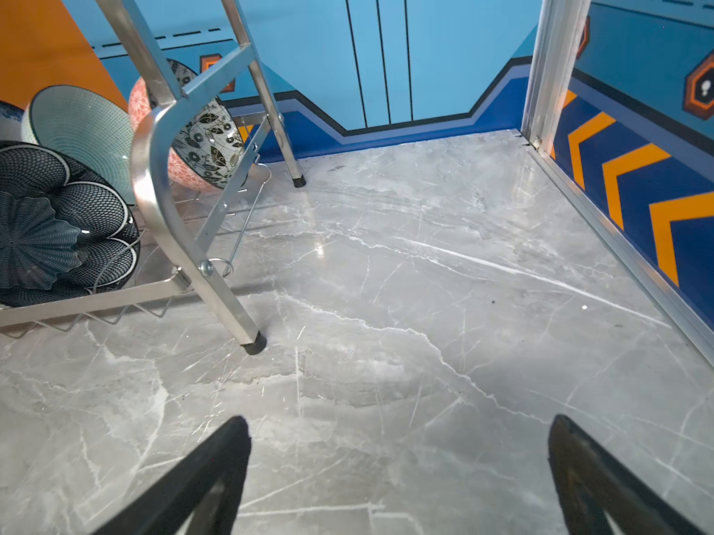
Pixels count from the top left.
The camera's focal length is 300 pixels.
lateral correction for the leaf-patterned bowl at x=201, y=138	left
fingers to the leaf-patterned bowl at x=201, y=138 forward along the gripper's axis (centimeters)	29.2
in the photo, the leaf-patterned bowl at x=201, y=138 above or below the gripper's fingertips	above
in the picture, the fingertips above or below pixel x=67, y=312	below
